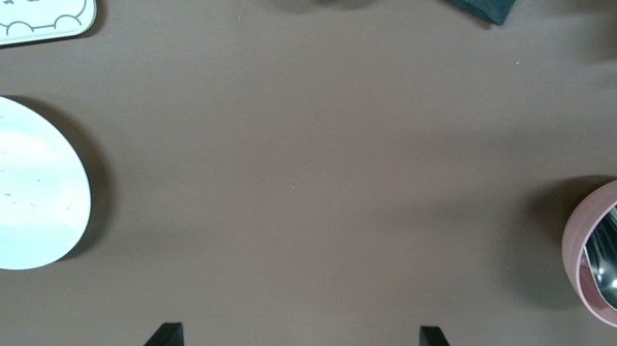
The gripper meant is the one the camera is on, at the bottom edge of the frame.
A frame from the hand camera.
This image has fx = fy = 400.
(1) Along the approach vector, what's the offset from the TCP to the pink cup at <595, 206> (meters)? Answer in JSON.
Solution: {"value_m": 0.301}
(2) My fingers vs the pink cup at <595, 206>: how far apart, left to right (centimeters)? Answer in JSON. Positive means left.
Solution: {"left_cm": -32.4}
